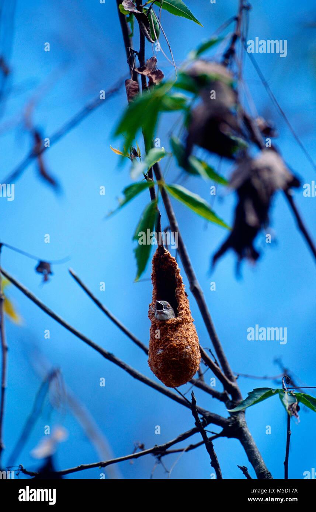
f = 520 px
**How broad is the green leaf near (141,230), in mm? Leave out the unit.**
19

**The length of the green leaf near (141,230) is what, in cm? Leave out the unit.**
7.8

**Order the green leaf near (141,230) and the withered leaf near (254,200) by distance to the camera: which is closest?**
withered leaf

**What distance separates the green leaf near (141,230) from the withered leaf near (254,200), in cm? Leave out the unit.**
15.4

